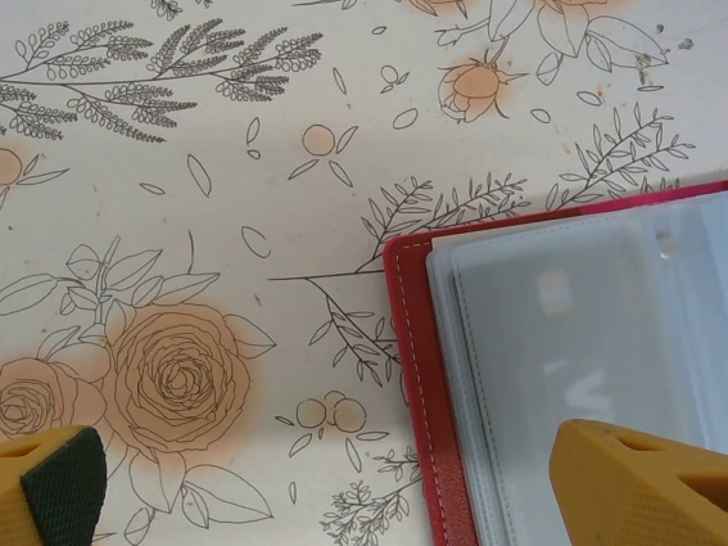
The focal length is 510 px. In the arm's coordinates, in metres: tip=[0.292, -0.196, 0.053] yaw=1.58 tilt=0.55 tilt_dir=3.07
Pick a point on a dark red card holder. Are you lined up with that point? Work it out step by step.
Dark red card holder: at (451, 520)
Where the gripper would land: (318, 406)
Gap right in the image ≈ 0.034 m
Gap up in the image ≈ -0.030 m
Image right, in the arm's axes = (cos(yaw), sin(yaw)) = (cos(1.58), sin(1.58)) = (-0.009, 1.000)
Image up, in the arm's axes = (-sin(yaw), cos(yaw)) = (-1.000, -0.009)
Move = gap right × image right + gap up × image up = 0.034 × (-0.009, 1.000) + (-0.030) × (-1.000, -0.009) = (0.030, 0.034) m
Target = tip + move = (0.292, -0.196) + (0.030, 0.034) = (0.322, -0.162) m
Length of the move = √(0.030² + 0.034²) = 0.045 m
Lined up (within 0.02 m)? 0.045 ≥ 0.02, so no
